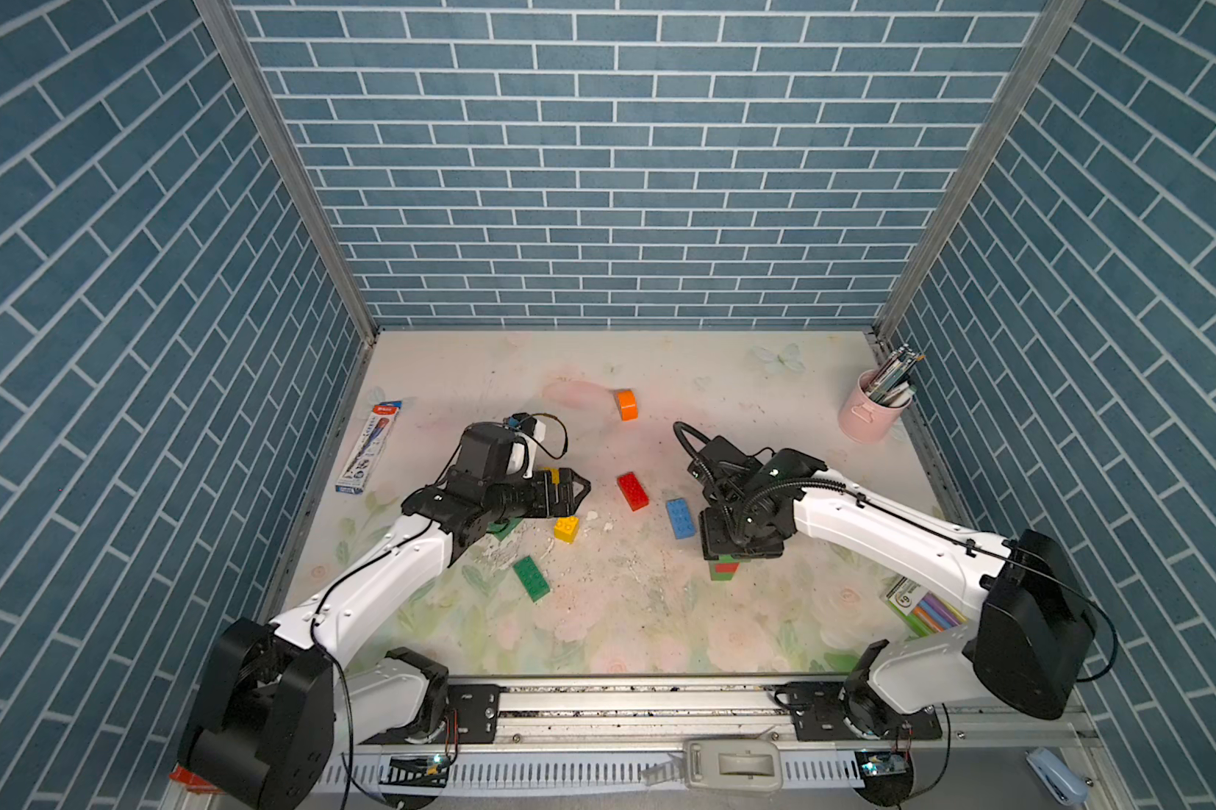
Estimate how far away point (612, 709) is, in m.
0.771
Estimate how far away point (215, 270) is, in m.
0.788
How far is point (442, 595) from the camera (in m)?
0.861
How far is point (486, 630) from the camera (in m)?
0.826
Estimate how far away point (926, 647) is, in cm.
57.6
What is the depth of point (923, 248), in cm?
109.4
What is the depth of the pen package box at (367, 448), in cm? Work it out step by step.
Physical size ≈ 20.1 cm
Opposite edges: (345, 495), (389, 401)
Size in pixels = √((389 - 345)² + (495 - 401)²) = 104 px
Focal length ≈ 540 px
Distance from the camera = focal length × physical size / size in pixels = 540 × 20.1 / 104 = 104.4 cm
